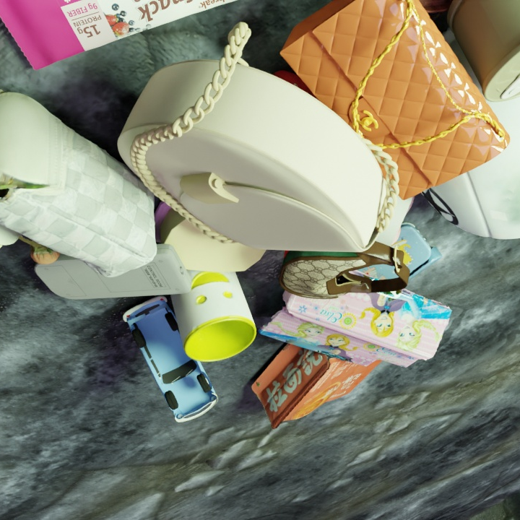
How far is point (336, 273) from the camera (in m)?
0.688
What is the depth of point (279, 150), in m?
0.517
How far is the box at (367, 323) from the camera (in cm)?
89.1
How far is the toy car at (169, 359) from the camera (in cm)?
80.8
